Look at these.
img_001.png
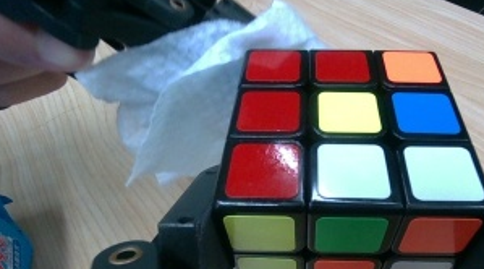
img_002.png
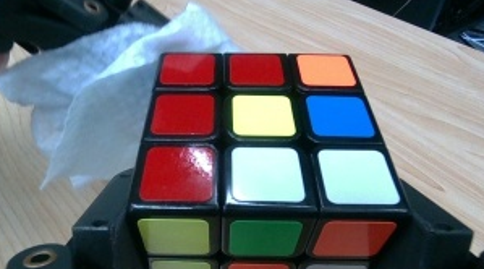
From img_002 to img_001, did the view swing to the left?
yes
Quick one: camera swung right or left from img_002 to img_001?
left
